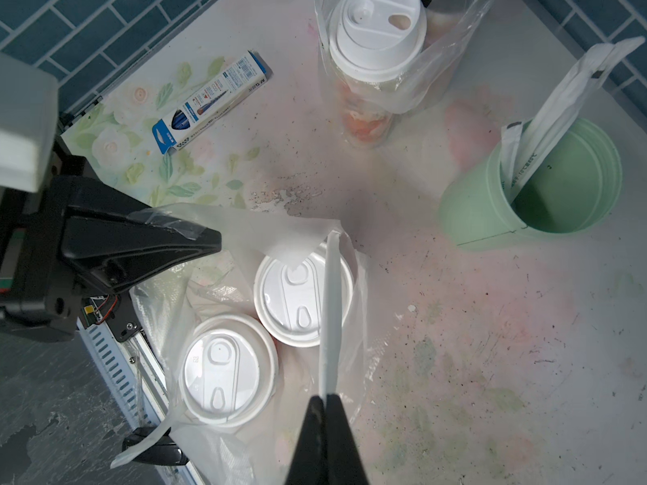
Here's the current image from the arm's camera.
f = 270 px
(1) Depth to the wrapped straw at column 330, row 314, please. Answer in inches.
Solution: That's 4.1 in.
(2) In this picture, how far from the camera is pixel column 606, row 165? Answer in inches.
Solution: About 10.4 in from the camera.
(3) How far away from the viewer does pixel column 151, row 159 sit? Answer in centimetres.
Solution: Depth: 45.1 cm.
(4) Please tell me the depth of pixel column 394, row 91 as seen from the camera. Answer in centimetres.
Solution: I'd say 26.5 cm.
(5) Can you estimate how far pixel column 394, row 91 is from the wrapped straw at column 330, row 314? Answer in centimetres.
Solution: They're about 23.6 cm apart.
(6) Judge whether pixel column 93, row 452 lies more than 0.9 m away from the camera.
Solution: No.
